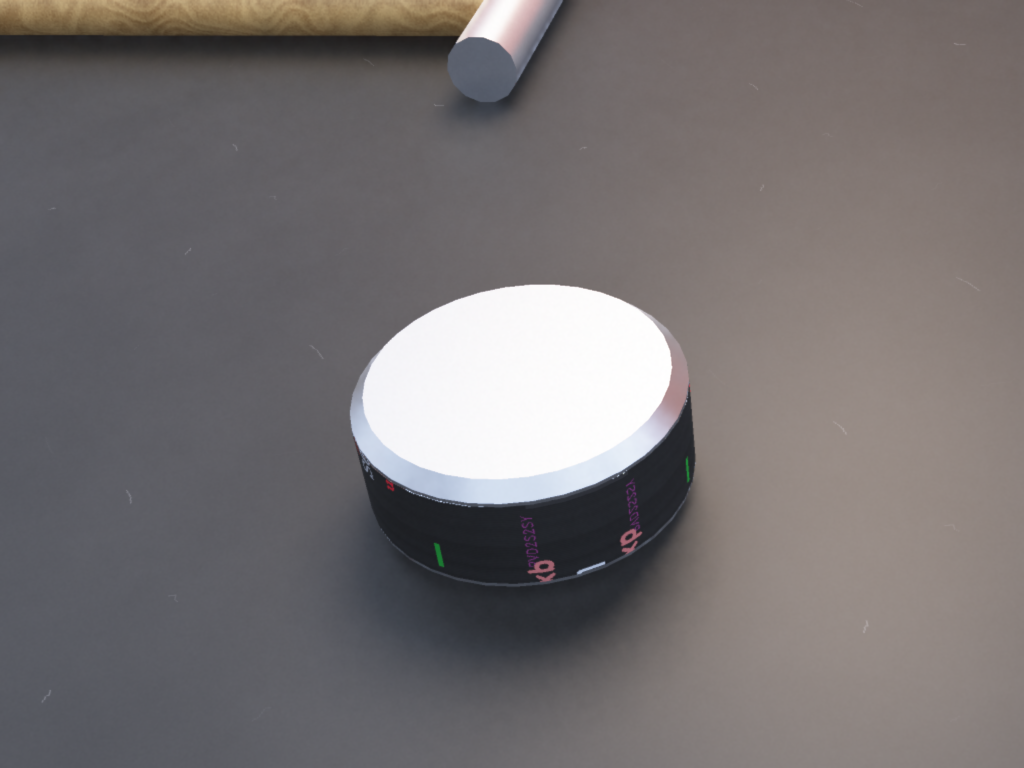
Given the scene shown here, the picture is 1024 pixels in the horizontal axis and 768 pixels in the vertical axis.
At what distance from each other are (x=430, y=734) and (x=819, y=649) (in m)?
0.089

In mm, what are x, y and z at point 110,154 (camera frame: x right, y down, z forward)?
(-152, -87, 574)

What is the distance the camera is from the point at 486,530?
0.352 metres

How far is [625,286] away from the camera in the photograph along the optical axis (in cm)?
46.1

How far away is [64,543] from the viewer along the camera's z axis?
403 millimetres

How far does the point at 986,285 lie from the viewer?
1.435 ft

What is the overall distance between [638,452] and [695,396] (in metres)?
0.068

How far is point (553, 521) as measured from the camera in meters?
0.350

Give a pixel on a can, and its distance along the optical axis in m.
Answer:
(525,435), 0.358 m

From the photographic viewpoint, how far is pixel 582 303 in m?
0.396

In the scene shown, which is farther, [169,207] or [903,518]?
[169,207]

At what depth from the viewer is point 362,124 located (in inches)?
22.29

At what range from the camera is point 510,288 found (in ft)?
1.333

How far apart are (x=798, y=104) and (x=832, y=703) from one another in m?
0.267

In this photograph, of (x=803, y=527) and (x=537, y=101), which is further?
(x=537, y=101)

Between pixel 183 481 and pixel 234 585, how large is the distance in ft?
0.154

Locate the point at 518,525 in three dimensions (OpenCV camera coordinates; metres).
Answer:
(0.002, 0.033, 0.350)
